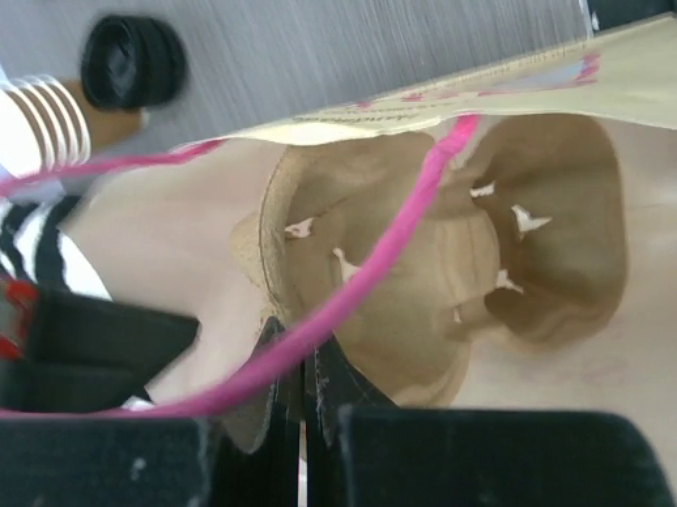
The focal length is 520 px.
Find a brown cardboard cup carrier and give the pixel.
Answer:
(468, 246)

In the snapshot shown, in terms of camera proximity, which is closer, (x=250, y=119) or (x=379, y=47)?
(x=379, y=47)

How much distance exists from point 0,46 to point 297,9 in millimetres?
504

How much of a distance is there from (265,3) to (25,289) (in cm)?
36.5

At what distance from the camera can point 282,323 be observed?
0.426 ft

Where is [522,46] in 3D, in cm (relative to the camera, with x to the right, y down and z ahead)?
(11.9, -13.5, 34.0)

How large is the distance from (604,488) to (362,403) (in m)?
0.053

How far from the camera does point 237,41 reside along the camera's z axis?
458mm

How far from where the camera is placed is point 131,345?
0.183 meters

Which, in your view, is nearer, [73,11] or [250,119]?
[250,119]

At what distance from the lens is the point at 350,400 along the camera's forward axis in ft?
0.276

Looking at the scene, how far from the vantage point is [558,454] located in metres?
0.033

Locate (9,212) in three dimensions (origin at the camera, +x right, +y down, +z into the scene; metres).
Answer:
(-0.415, -0.052, 0.624)

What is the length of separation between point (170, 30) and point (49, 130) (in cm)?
14.9

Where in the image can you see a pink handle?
[324, 324]

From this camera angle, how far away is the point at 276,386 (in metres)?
0.090

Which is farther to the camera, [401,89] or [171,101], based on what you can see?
[171,101]

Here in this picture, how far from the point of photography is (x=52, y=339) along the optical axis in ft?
0.506

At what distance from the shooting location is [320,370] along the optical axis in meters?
0.098
